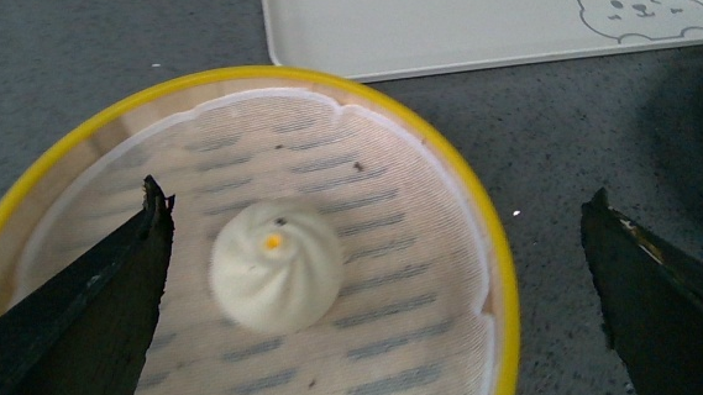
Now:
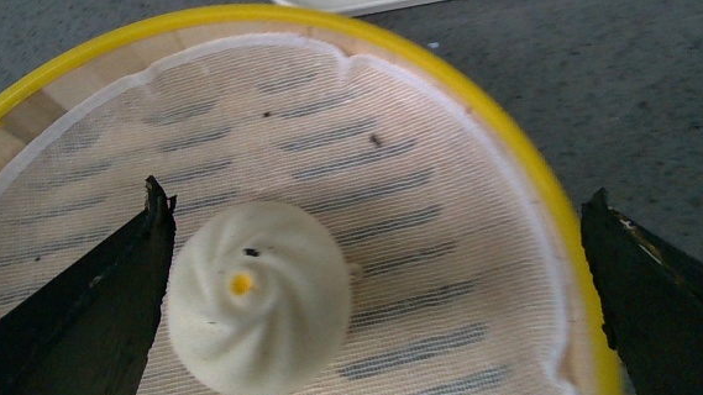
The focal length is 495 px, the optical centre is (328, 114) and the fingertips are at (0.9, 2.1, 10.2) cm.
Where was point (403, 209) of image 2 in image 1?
[378, 213]
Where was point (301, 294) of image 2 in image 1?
[312, 254]
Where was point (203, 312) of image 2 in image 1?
[246, 261]
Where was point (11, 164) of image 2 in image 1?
[87, 171]
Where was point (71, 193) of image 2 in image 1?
[126, 197]
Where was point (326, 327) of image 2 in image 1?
[327, 280]
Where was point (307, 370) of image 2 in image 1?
[313, 312]
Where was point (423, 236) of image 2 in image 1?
[391, 232]
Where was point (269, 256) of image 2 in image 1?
[292, 226]
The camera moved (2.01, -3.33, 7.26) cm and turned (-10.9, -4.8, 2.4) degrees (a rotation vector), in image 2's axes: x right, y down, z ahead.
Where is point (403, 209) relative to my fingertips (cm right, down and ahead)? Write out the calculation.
In image 1: (378, 213)
Lens distortion: small
Without the rotation = (378, 213) rotated by (10.9, 4.8, -2.4) degrees = (421, 115)
Parallax in y = 115 - 209 = -94 px
Pixels from centre = 115 - 114 = 1 px
Depth = (focal length · move down - pixels from centre · move ahead) / parallax = (495 · (-3.33) - 1 · 7.26) / (-94) = (-1648.35 - 7.26) / (-94) = -1655.61 / (-94) = 17.6 cm
Right of the camera = (x - centre x) · depth / focal length = (403 - 328) · 17.6 / 495 = 2.7 cm
Down from the camera = (y - centre y) · depth / focal length = (209 - 114) · 17.6 / 495 = 3.4 cm
From the fingertips = (right, down, depth) - fingertips = (2.7, 3.4, 17.6) - (0.9, 2.1, 10.2) = (1.8, 1.3, 7.4) cm
Between the fingers? no
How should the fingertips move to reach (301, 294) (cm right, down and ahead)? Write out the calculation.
In image 1: (312, 254)
Lens distortion: small
Without the rotation = (312, 254) rotated by (10.9, 4.8, -2.4) degrees = (357, 156)
Parallax in y = 156 - 294 = -138 px
Pixels from centre = 156 - 114 = 42 px
Depth = (focal length · move down - pixels from centre · move ahead) / parallax = (495 · (-3.33) - 42 · 7.26) / (-138) = (-1648.35 - 304.92) / (-138) = -1953.27 / (-138) = 14.2 cm
Right of the camera = (x - centre x) · depth / focal length = (301 - 328) · 14.2 / 495 = -0.8 cm
Down from the camera = (y - centre y) · depth / focal length = (294 - 114) · 14.2 / 495 = 5.2 cm
From the fingertips = (right, down, depth) - fingertips = (-0.8, 5.2, 14.2) - (0.9, 2.1, 10.2) = (-1.7, 3.1, 4.0) cm
Between the fingers? no
